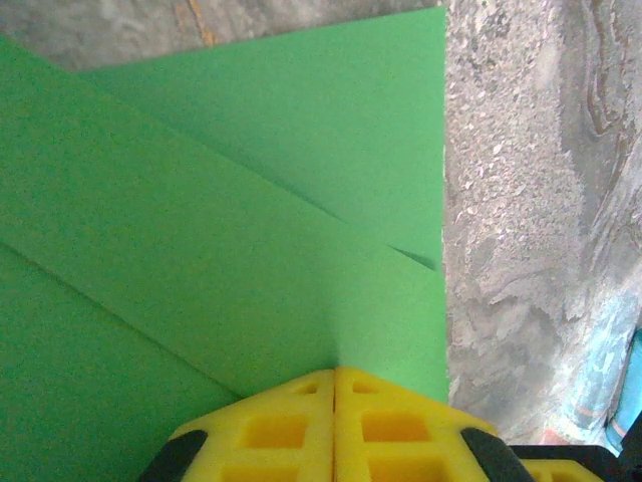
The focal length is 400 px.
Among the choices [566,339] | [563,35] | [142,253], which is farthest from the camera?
[566,339]

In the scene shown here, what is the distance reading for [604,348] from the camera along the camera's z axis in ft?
0.951

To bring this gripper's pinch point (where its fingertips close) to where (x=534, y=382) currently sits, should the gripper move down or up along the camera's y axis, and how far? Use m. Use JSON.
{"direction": "down", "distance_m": 0.038}

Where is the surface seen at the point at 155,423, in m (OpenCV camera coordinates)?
(-0.029, 0.031, 0.067)

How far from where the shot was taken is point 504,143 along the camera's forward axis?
0.106 metres

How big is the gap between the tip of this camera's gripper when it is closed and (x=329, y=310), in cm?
2.4

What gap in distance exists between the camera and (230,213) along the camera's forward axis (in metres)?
0.061

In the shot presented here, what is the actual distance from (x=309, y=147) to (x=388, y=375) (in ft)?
0.208

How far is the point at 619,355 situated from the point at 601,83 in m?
0.308

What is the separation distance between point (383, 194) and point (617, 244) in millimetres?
199

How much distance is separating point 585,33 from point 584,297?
14.4cm

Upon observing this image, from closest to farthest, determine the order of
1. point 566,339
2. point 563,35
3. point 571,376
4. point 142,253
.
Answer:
1. point 142,253
2. point 563,35
3. point 566,339
4. point 571,376

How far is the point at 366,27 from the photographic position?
0.066m

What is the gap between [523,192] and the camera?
0.401 feet

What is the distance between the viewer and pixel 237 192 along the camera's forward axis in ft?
0.197

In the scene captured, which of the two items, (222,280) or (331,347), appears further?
(331,347)

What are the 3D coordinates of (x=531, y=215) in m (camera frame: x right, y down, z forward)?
(0.069, -0.009, 0.132)

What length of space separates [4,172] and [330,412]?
58 mm

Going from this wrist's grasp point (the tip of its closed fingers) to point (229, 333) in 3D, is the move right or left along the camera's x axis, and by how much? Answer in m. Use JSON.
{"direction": "left", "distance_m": 0.018}

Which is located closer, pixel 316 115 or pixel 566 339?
pixel 316 115

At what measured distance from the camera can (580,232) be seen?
0.555 ft

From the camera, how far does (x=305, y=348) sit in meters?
0.080

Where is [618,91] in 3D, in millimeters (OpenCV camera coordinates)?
(108, -55, 143)

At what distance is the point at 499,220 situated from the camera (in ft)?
0.389

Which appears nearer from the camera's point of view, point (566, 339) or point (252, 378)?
point (252, 378)

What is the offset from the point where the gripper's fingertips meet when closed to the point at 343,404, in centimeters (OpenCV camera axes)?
(0.2, -0.6, -2.2)

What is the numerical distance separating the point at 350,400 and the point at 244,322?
0.080 ft
